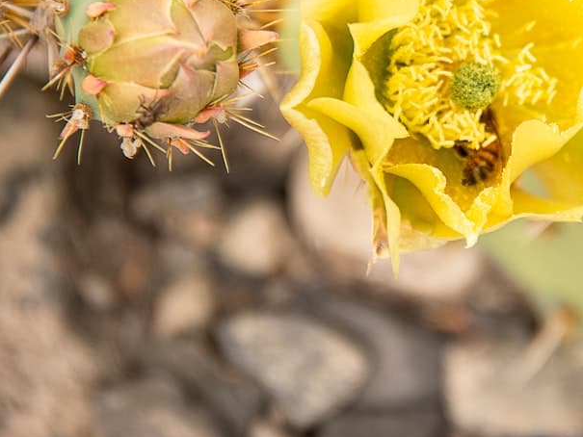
Along the viewing direction, how far away is the flower center in inches? Tell me briefly.
Depth: 10.7 in.
Depth estimate for the surface at (27, 30), please. Answer in inches. Tell me briefly.
I'd estimate 10.3 in.
Find the depth of the cactus bud. Answer in inches. Tell me briefly.
I'd say 9.0 in.
Find the distance between the surface at (356, 0) and the camera. Answer in inches. Tell me briefly.
Roughly 10.0 in from the viewpoint.
